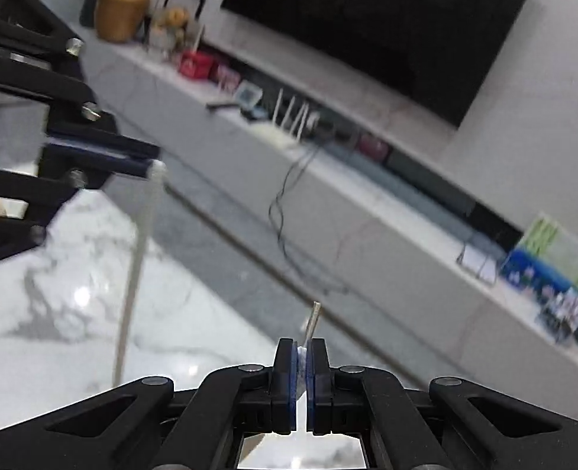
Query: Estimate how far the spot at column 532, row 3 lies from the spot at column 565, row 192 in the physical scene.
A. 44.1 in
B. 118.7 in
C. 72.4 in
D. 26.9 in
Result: D
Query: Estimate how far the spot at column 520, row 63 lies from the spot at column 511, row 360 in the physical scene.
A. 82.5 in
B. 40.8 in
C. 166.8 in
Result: B
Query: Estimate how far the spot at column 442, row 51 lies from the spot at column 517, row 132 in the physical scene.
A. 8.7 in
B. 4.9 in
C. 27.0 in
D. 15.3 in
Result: D
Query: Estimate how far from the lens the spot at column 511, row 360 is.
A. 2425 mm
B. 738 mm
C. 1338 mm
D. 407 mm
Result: C
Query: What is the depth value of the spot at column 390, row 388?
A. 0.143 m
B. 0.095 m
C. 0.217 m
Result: B
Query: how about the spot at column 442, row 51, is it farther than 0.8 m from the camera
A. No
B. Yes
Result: B
